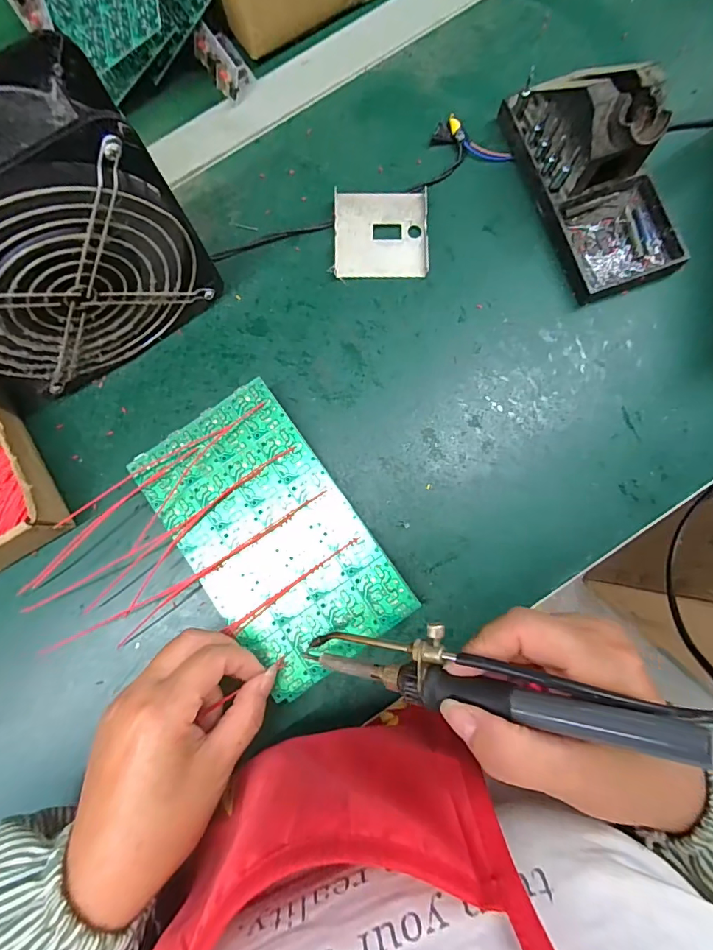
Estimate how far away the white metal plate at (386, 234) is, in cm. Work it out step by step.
Edge pixels: (333, 234), (428, 234)
Actual size ~ 7.0 cm
Size in pixels = 428 - 333 = 95 px
Focal length ~ 460 px
Distance = focal length * actual size / size in pixels = 460 * 7.0 / 95 = 33.9 cm
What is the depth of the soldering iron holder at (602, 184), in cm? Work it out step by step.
Edge pixels: (570, 73), (644, 284)
Actual size ~ 15.0 cm
Size in pixels = sqrt((644 - 570)**2 + (284 - 73)**2) = 224 px
Distance = focal length * actual size / size in pixels = 460 * 15.0 / 224 = 30.8 cm
